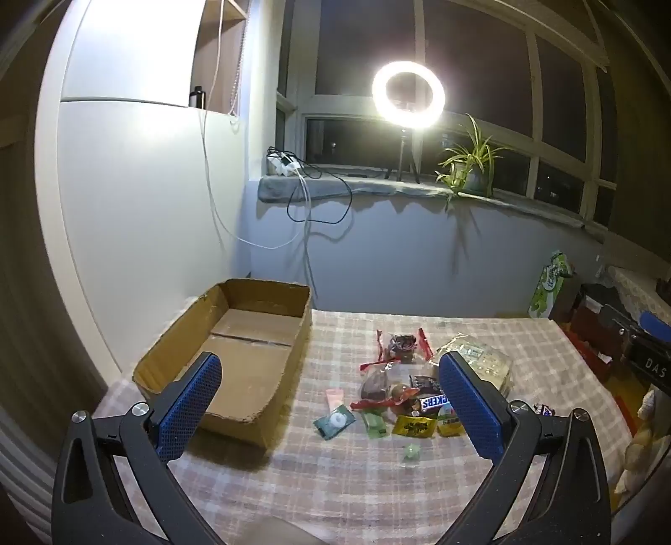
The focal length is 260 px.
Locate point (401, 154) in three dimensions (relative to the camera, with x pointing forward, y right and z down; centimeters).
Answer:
(83.4, 25.9, -44.8)

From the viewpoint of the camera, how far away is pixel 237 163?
678 millimetres

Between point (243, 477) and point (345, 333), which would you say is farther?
point (345, 333)

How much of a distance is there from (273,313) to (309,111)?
132.0cm

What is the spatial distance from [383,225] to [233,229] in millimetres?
463

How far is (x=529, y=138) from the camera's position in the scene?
1182mm

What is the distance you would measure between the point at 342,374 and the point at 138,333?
343 millimetres

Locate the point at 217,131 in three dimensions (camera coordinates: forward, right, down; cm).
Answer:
(52.9, -28.3, -36.6)

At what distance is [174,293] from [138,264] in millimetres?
124

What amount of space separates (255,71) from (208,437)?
954 mm

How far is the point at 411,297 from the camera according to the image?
2.920 feet

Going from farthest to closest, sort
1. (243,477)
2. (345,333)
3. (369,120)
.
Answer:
(369,120) → (345,333) → (243,477)

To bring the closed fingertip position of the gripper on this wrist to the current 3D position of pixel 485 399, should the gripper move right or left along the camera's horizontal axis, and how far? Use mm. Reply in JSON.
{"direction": "right", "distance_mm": 52}

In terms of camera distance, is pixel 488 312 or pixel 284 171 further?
pixel 488 312

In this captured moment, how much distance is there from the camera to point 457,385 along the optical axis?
0.085 meters

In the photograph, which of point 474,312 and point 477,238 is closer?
point 477,238

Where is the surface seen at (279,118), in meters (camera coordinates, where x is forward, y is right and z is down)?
(1.171, -0.269, -0.847)

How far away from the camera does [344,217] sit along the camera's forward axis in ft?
2.609

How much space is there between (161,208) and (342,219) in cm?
54.1

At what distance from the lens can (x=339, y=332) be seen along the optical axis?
0.419 meters

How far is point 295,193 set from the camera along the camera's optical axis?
767 mm

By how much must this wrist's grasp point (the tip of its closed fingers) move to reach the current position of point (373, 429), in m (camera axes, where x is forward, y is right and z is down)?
(0.125, 0.050, 0.139)

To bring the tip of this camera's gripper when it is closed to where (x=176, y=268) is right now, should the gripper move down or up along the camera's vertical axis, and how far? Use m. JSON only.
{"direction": "up", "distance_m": 0.053}

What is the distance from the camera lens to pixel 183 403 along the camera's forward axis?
0.070 meters

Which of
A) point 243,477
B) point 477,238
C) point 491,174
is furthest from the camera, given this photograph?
point 477,238

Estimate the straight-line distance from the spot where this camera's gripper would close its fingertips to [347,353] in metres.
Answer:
0.259

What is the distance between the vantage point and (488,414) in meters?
0.061
